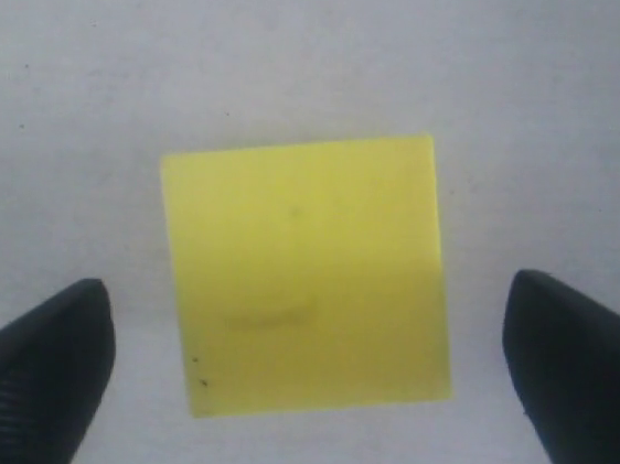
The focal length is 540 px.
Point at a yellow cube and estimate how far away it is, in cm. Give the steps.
Pixel: (307, 245)
Edges: (175, 287), (440, 266)
Span in pixels = √((440 - 175)² + (287 - 266)²) = 266 px
Actual span ≈ 5.5 cm
Depth = focal length × actual span / span in pixels = 540 × 5.5 / 266 = 11.2 cm
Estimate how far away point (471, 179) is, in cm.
17.7
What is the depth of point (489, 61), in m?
0.175
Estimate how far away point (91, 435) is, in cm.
10.5
